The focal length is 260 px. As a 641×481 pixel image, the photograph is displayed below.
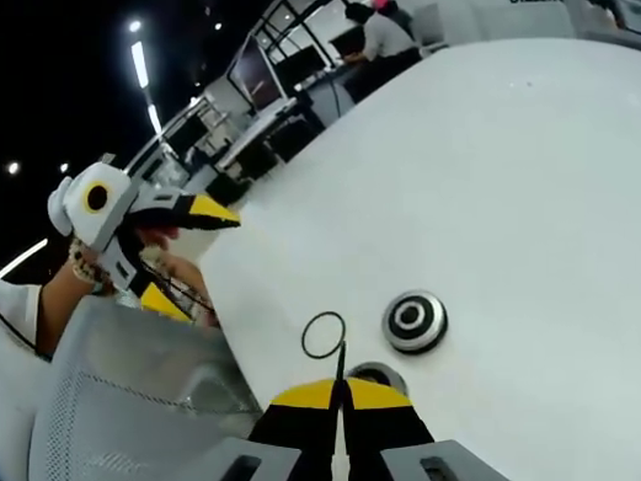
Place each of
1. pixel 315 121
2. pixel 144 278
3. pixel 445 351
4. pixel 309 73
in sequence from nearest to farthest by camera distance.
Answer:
pixel 445 351
pixel 144 278
pixel 315 121
pixel 309 73

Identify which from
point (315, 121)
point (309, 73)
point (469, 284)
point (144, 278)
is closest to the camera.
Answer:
point (469, 284)

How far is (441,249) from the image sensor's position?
0.19 meters

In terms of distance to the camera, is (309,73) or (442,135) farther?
(309,73)

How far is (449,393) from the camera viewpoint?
11.9 cm

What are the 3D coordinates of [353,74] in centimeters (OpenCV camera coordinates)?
(22.8, -127.7, 169.1)

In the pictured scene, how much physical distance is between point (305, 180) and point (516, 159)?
1.139ft

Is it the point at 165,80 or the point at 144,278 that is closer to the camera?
the point at 144,278

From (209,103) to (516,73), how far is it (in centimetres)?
539.3

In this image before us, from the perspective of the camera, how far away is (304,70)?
7.694 ft

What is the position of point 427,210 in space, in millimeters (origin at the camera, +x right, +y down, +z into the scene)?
(101, -29, 232)

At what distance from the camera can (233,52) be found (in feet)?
12.38

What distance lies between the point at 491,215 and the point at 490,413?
6.07 inches

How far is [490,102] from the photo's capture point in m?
0.30

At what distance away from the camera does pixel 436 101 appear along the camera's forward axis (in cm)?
40.6

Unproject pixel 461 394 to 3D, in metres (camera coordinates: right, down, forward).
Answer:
(0.080, 0.088, 0.114)

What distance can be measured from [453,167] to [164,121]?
5606 mm

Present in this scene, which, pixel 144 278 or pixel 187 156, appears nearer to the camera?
pixel 144 278

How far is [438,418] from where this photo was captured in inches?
4.40

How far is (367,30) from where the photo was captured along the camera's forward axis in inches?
58.26

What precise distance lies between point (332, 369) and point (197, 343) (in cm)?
19.3

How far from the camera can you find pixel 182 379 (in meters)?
0.24

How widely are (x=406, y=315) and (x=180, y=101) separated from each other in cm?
561.1
